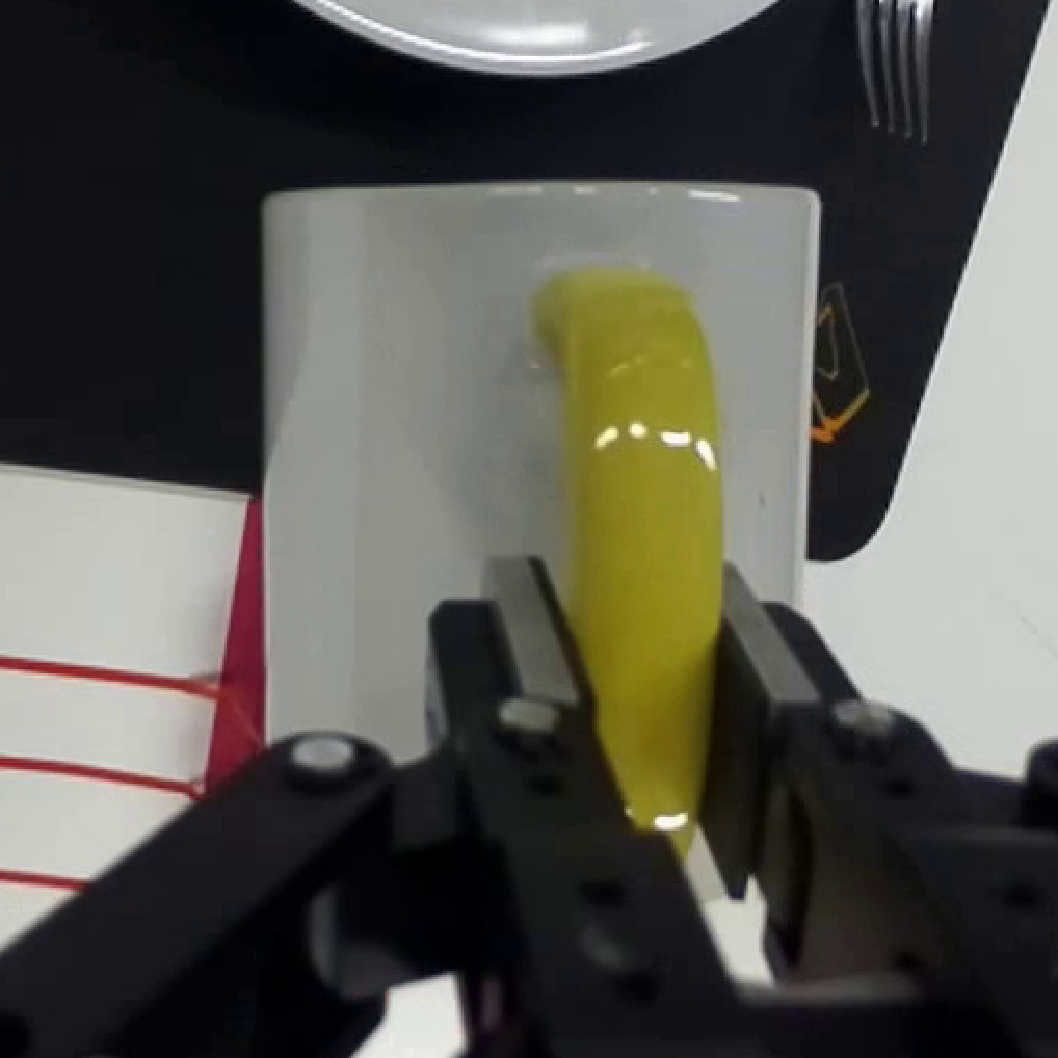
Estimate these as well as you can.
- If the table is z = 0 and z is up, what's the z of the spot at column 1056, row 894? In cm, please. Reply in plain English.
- Relative to the table, the height of the spot at column 1056, row 894 is 24.4 centimetres.
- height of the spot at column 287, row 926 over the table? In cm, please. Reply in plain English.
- Relative to the table, the height of the spot at column 287, row 926 is 21.6 centimetres.
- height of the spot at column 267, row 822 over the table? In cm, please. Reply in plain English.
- Measured up from the table, the spot at column 267, row 822 is at 20.8 centimetres.
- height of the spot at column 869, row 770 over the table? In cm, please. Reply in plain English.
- Measured up from the table, the spot at column 869, row 770 is at 22.1 centimetres.
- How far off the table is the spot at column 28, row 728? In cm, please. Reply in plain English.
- Relative to the table, the height of the spot at column 28, row 728 is 0.0 centimetres.
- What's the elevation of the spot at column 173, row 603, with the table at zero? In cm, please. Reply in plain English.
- The spot at column 173, row 603 is 0.0 centimetres above the table.
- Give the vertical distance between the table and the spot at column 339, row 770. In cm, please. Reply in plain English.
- Relative to the table, the height of the spot at column 339, row 770 is 20.4 centimetres.
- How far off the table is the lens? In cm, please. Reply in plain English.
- The lens's height over the table is 30.2 centimetres.
